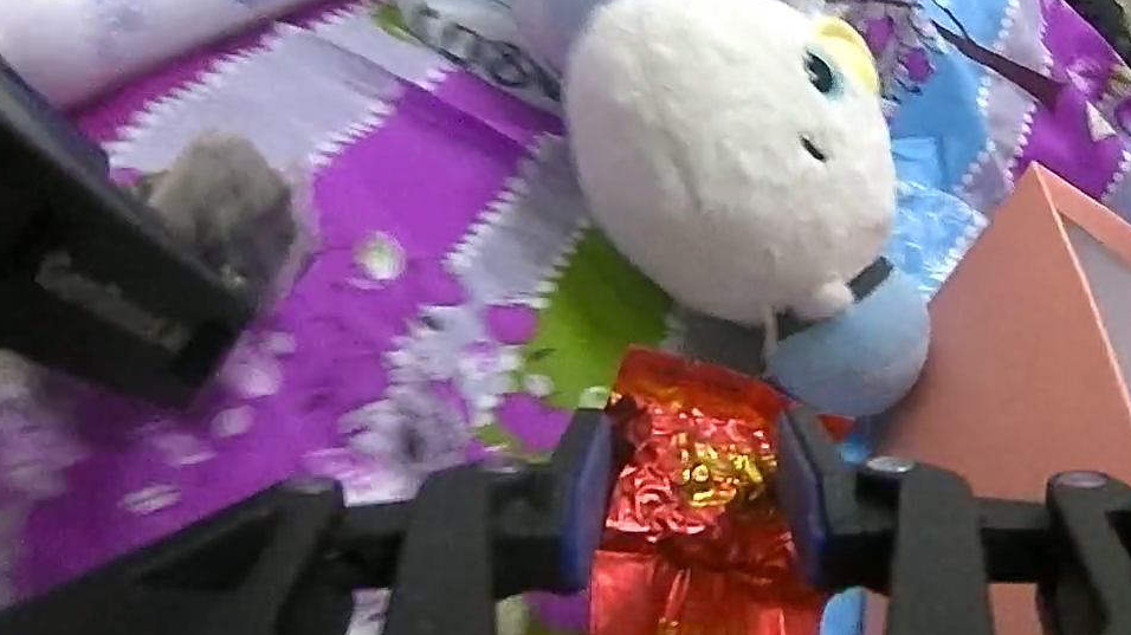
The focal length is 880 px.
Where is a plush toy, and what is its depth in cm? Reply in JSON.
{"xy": [729, 140], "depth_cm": 27.7}
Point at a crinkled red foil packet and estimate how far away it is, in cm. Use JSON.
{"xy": [696, 572], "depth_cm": 13.5}
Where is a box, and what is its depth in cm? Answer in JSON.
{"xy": [1110, 402], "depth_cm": 20.2}
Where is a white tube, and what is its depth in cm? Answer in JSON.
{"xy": [91, 7], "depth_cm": 23.9}
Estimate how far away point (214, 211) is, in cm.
15.8
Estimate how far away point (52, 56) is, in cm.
22.9
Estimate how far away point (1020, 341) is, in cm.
26.5
